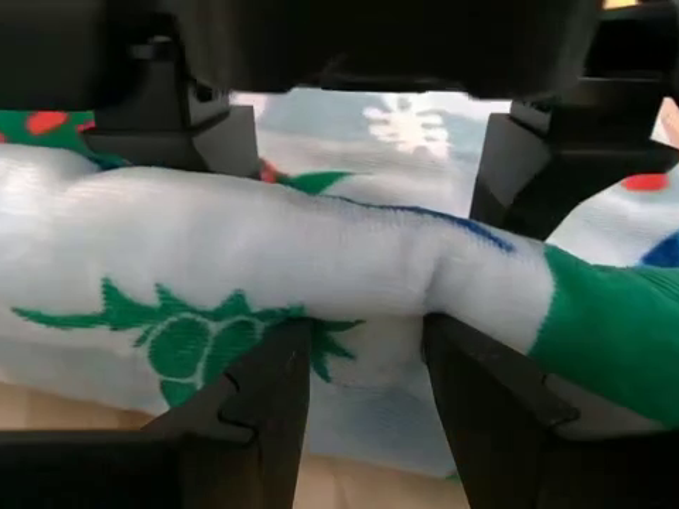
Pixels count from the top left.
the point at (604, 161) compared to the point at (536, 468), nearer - The point at (536, 468)
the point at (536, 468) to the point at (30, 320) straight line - 117 millimetres
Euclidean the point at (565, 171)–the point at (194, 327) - 97 millimetres
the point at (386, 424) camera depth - 129 millimetres
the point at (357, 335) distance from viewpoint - 114 millimetres
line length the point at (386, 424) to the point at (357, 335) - 33 millimetres
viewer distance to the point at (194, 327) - 112 millimetres
